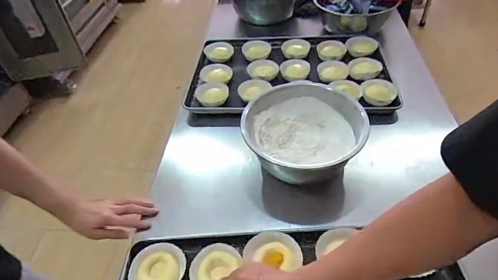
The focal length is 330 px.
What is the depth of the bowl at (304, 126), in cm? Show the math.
Edges: (240, 132), (369, 132)
Actual size ~ 29.8 cm
Size in the image = 369 - 240 = 129 px
Distance = focal length * actual size / size in the image = 330 * 29.8 / 129 = 76.2 cm
